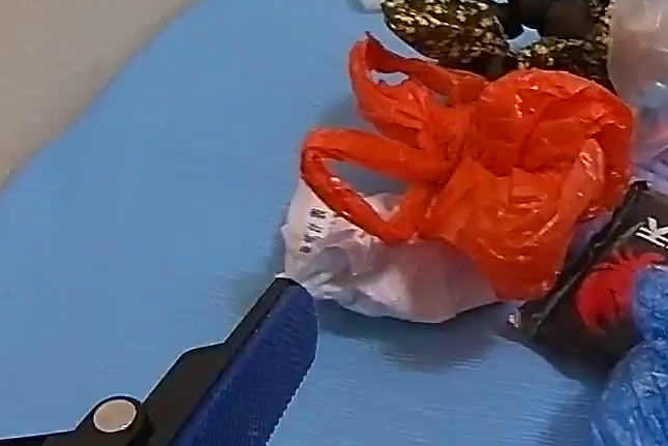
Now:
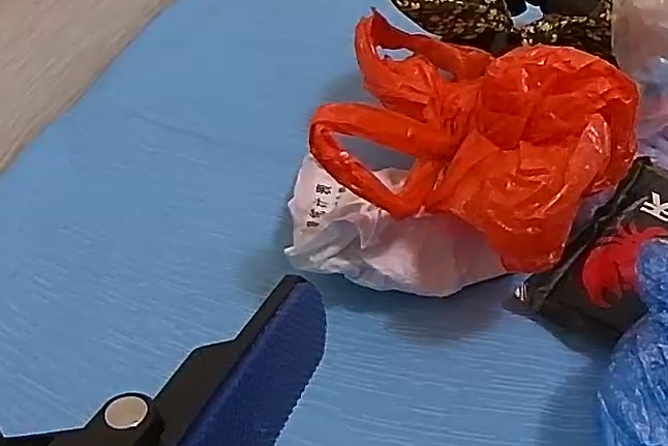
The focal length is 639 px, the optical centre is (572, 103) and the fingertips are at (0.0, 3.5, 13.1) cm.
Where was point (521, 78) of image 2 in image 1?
[515, 103]
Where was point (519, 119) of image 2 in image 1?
[513, 145]
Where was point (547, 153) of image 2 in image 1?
[540, 180]
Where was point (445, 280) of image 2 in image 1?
[438, 307]
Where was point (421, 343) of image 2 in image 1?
[413, 369]
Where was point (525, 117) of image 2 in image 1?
[519, 143]
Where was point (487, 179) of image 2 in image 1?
[478, 206]
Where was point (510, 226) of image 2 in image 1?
[502, 254]
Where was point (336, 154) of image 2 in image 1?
[327, 180]
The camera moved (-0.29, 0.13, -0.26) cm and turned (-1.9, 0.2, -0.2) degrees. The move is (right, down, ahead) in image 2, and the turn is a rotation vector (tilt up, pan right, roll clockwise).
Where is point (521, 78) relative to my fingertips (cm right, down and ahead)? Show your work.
Match in image 1: (515, 103)
Lens distortion: small
Without the rotation = (515, 103) rotated by (1.9, -0.2, 0.2) degrees = (513, 82)
Parallax in x = 513 - 521 = -8 px, too small to triangulate
Depth by eye ≈ 21.1 cm
Right of the camera = (x - centre x) * depth / focal length = (521 - 572) * 21.1 / 639 = -1.7 cm
Down from the camera = (y - centre y) * depth / focal length = (78 - 103) * 21.1 / 639 = -0.8 cm
From the fingertips = (right, down, depth) - fingertips = (-1.7, -0.8, 21.1) - (0.0, 3.5, 13.1) = (-1.7, -4.3, 8.0) cm
Between the fingers? no
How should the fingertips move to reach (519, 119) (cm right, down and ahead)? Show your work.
Match in image 1: (513, 145)
Lens distortion: small
Without the rotation = (513, 145) rotated by (1.9, -0.2, 0.2) degrees = (511, 124)
Parallax in x = 511 - 519 = -8 px, too small to triangulate
Depth by eye ≈ 20.8 cm
Right of the camera = (x - centre x) * depth / focal length = (519 - 572) * 20.8 / 639 = -1.7 cm
Down from the camera = (y - centre y) * depth / focal length = (119 - 103) * 20.8 / 639 = 0.5 cm
From the fingertips = (right, down, depth) - fingertips = (-1.7, 0.5, 20.8) - (0.0, 3.5, 13.1) = (-1.7, -3.0, 7.7) cm
Between the fingers? no
